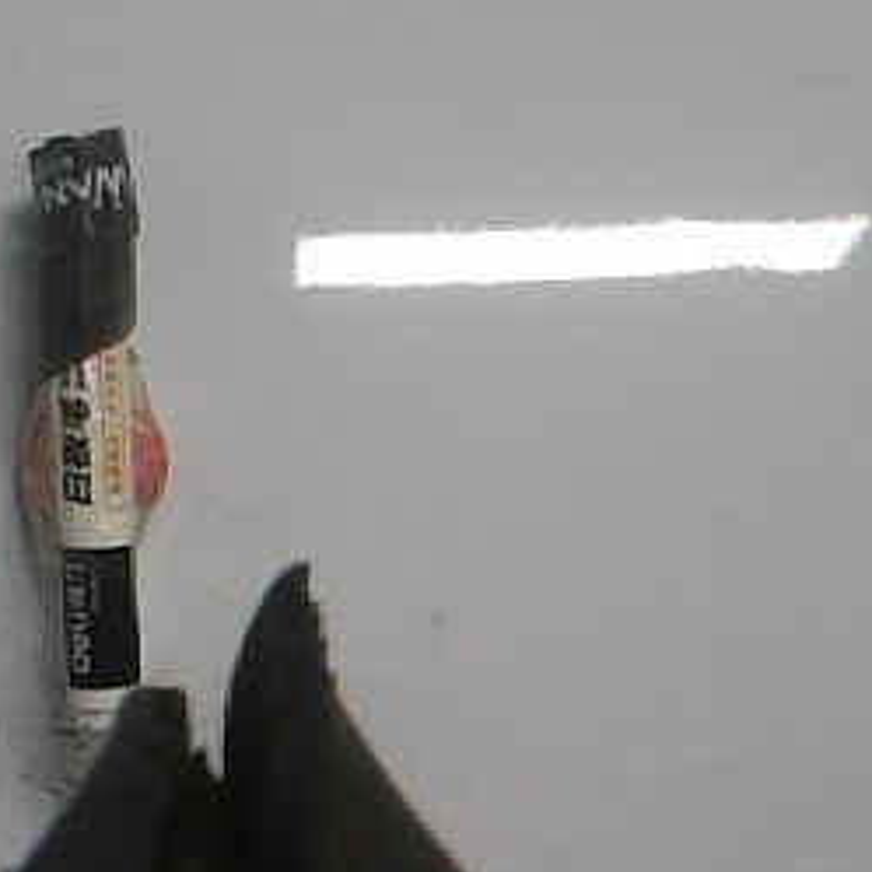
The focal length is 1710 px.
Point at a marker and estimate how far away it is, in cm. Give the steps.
Pixel: (89, 457)
Opposite edges: (94, 134), (94, 726)
Apparent size = 726 - 134 = 592 px
Real size: about 11.3 cm
Distance from the camera = focal length * real size / apparent size = 1710 * 11.3 / 592 = 32.6 cm
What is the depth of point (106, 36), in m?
0.344
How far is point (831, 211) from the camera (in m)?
0.352
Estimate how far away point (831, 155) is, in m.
0.350
